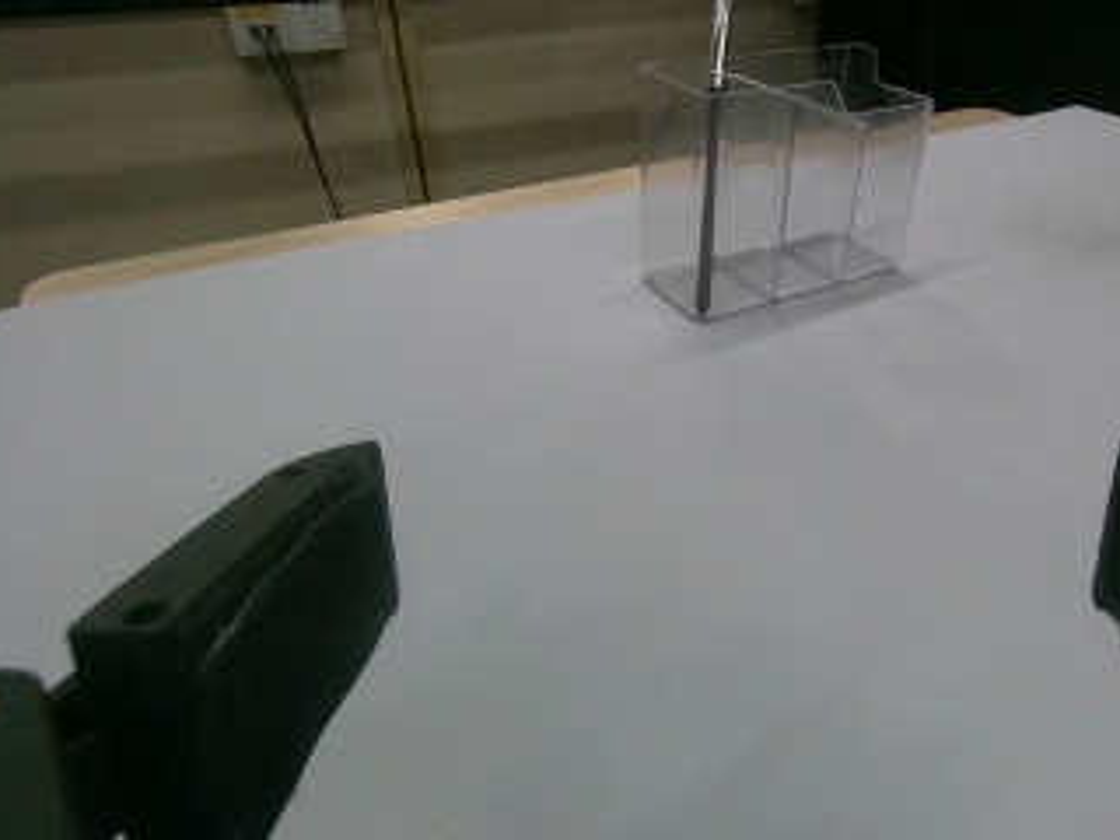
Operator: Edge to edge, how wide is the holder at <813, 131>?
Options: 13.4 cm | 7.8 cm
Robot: 13.4 cm
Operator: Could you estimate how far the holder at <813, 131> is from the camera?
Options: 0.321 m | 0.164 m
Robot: 0.321 m
